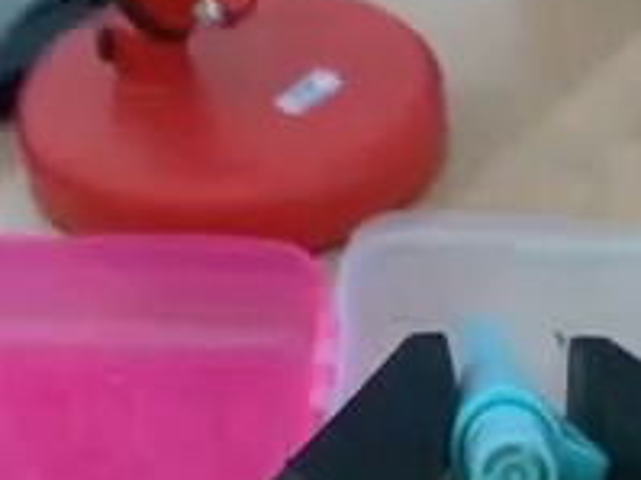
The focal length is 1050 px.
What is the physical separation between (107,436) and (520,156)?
0.569ft

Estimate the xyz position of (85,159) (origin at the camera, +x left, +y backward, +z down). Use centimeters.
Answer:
(7.2, -33.0, -2.5)

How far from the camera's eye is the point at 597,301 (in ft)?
0.907

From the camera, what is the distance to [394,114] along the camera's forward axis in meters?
0.340

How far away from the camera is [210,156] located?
0.326m

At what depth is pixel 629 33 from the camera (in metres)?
0.427

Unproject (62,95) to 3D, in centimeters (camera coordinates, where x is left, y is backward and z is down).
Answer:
(8.5, -35.6, -4.9)

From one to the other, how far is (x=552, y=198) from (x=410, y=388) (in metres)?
0.262

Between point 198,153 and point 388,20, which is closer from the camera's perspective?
point 198,153

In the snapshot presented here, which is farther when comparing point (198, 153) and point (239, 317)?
point (198, 153)

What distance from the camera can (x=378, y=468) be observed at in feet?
0.248

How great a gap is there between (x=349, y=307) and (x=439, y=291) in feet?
0.113

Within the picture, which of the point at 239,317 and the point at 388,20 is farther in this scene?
the point at 388,20

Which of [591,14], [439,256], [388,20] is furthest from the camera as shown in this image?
[591,14]

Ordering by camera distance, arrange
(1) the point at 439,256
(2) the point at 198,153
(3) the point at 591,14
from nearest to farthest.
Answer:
1. (1) the point at 439,256
2. (2) the point at 198,153
3. (3) the point at 591,14

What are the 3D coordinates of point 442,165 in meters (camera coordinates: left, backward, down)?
(-0.043, -0.360, -0.026)

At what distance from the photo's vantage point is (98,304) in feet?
0.957

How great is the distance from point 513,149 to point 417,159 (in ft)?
0.149

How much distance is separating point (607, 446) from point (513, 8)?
0.387m

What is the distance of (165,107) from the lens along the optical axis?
346 millimetres

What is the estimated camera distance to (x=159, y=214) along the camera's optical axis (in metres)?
0.317

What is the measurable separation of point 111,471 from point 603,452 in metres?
0.193

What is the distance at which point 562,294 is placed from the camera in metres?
0.276
